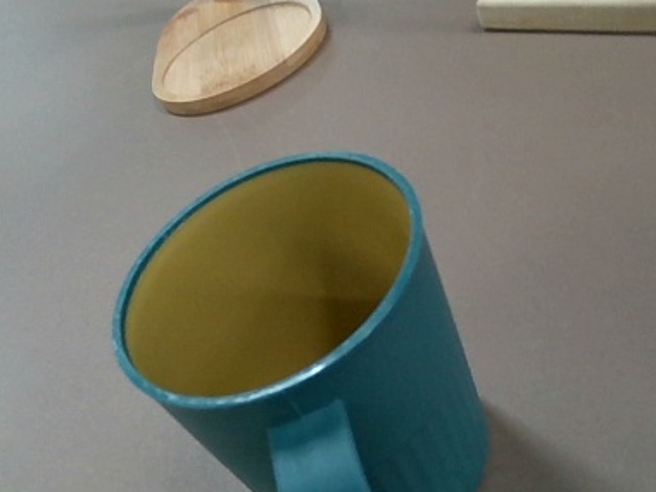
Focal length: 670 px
the cup near 290,342 maximum length ... 119 mm
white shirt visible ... no
